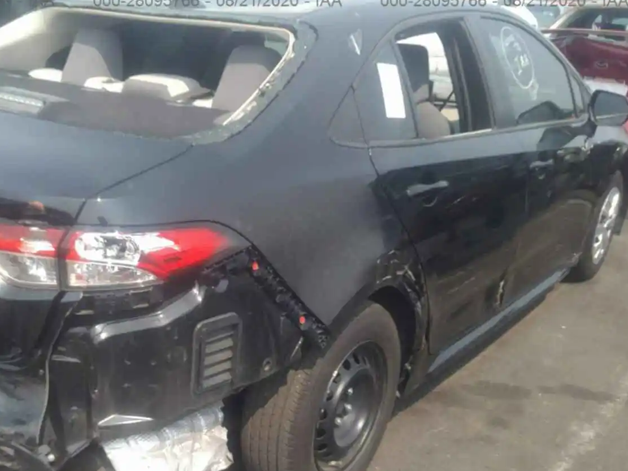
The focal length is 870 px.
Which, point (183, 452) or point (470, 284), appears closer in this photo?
point (183, 452)

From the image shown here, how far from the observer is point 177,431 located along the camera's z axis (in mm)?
2407

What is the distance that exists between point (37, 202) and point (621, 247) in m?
5.42

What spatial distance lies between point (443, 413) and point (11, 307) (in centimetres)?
228

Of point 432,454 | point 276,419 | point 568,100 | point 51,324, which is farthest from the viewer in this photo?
point 568,100

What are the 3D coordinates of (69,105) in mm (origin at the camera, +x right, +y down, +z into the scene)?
(-775, -413, 2722)

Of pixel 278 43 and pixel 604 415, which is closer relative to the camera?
pixel 278 43

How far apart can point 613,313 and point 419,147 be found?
2.68 m

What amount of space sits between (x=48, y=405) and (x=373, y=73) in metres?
1.56

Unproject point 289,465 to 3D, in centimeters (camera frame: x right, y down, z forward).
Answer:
(-8, 73, 274)

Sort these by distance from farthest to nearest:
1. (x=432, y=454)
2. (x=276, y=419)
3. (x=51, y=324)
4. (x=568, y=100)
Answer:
(x=568, y=100) → (x=432, y=454) → (x=276, y=419) → (x=51, y=324)

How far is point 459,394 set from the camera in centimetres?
404

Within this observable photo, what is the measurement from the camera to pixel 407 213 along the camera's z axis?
9.74 ft

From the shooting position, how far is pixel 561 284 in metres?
5.70

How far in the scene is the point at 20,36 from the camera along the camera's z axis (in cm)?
345

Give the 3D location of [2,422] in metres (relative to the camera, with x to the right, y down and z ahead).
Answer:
(-0.78, 0.47, 2.10)

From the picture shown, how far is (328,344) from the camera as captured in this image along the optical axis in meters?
2.65

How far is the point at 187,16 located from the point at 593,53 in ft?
18.4

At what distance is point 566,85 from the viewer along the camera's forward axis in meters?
4.60

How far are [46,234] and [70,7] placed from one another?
168cm

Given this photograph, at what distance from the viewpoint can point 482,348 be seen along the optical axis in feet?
14.9

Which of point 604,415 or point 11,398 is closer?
point 11,398

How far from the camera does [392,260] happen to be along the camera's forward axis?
113 inches
